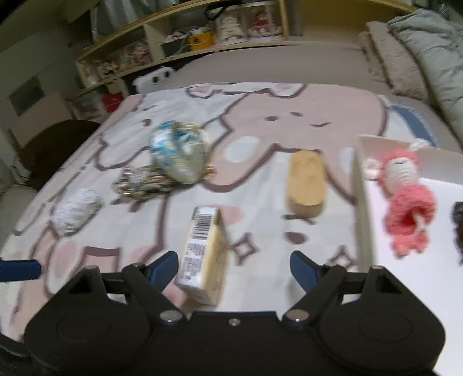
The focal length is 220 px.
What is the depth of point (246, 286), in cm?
18.5
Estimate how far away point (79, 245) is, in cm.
23.2
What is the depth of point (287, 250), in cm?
20.4
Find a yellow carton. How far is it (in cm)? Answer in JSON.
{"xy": [204, 254], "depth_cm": 15.8}
